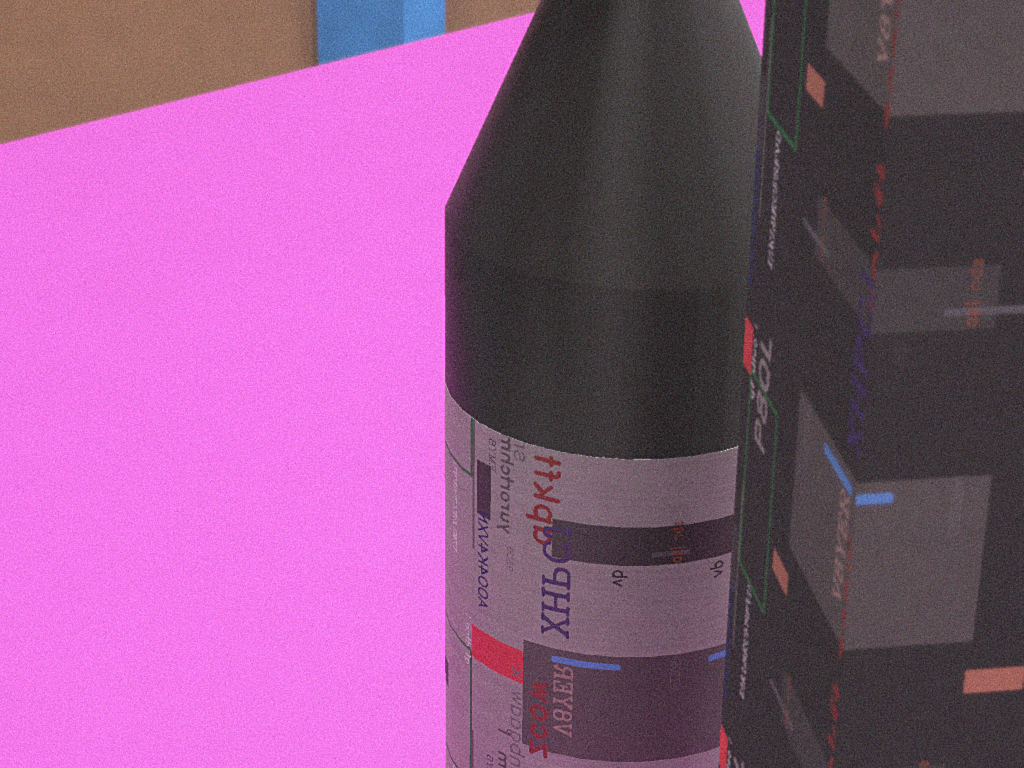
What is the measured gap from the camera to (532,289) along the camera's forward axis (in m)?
0.42

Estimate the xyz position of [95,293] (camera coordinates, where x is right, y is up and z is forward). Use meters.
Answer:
(-0.163, 0.036, 0.879)

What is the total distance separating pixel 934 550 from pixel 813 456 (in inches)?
0.85

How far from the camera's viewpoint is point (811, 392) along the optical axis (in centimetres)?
28.5

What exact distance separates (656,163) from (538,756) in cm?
13.1

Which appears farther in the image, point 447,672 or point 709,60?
point 447,672

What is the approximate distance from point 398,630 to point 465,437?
21.6 centimetres

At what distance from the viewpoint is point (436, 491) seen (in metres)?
0.73

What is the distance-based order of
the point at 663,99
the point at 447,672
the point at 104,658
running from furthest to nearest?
the point at 104,658 > the point at 447,672 > the point at 663,99

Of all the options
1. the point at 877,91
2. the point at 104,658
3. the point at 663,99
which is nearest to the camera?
the point at 877,91

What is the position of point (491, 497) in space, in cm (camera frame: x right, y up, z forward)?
(-0.4, -2.3, 44.8)

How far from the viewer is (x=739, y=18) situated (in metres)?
0.42

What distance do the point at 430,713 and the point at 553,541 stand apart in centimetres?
18.8

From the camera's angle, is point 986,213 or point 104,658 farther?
point 104,658

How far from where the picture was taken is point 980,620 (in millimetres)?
278

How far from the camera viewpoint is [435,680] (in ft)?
2.08

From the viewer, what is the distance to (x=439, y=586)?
67.9cm

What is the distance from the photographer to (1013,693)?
284 millimetres

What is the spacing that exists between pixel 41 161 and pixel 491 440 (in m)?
0.62

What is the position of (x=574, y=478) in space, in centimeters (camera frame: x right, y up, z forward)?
(1.2, -1.8, 43.4)

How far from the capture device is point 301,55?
297.6 centimetres

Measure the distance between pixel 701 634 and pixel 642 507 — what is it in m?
0.03

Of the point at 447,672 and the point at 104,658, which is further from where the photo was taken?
the point at 104,658
